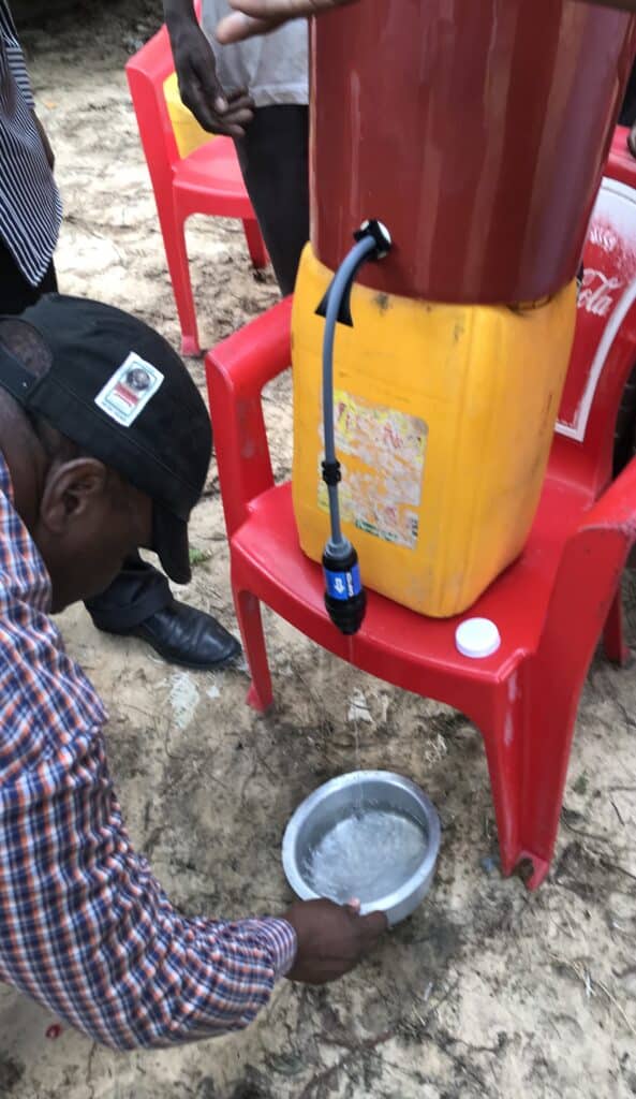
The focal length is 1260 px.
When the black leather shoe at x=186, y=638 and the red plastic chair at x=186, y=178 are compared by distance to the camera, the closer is the black leather shoe.
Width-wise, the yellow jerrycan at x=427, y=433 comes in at 0.3 m.
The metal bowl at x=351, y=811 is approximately 0.2 m in width.
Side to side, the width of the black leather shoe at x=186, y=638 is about 0.1 m.
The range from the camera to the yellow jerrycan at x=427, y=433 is 1.3 m.
